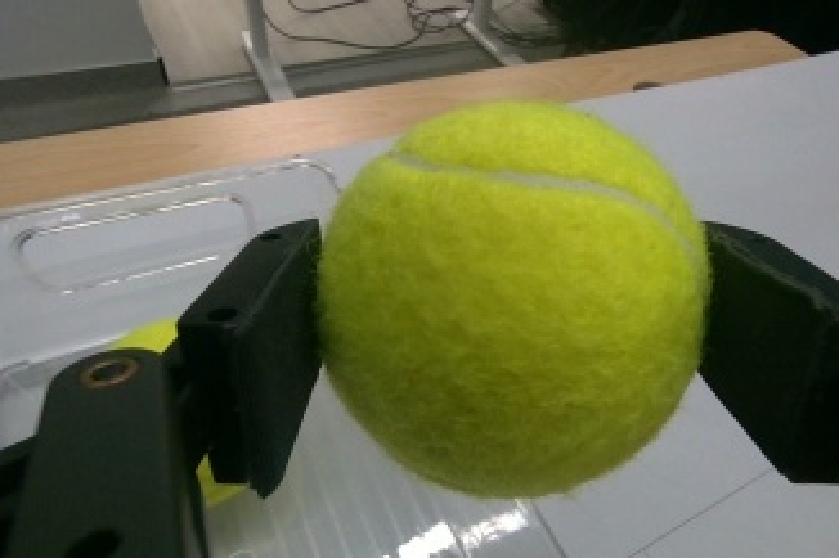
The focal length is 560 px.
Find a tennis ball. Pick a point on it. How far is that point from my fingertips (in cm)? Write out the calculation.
Where the fingertips would meet: pixel (495, 284), depth ≈ 10.8 cm
Tennis ball: pixel (513, 281), depth ≈ 8.1 cm
Ahead = object depth - fingertip depth = 8.1 - 10.8 = -2.7 cm
Right of the fingertips ≈ 0.1 cm
Down from the fingertips ≈ 0.1 cm
Straight-line distance = √(ahead² + right² + down²) = √((-2.7)² + 0.1² + 0.1²) = 2.7 cm
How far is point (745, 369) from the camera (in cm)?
9.4
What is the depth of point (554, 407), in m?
0.08
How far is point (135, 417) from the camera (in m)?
0.07
